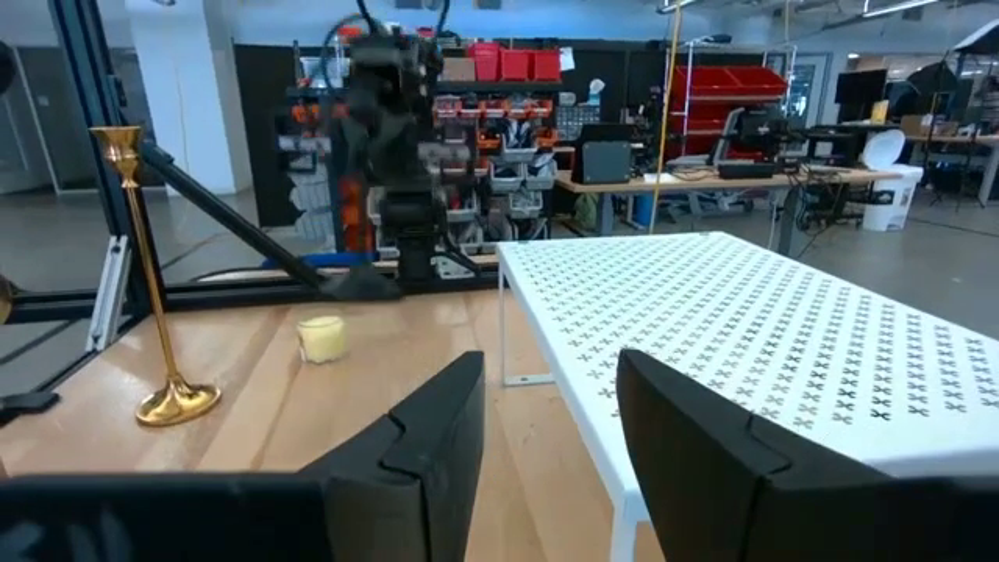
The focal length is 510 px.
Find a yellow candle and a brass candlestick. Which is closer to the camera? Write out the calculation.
Yellow candle: at (320, 330), depth ≈ 53.4 cm
Brass candlestick: at (181, 400), depth ≈ 44.8 cm
Compare the depths: 44.8 < 53.4
Closer to the camera: brass candlestick
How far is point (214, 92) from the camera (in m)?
4.258
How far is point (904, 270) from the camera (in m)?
3.452
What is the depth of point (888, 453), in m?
0.168
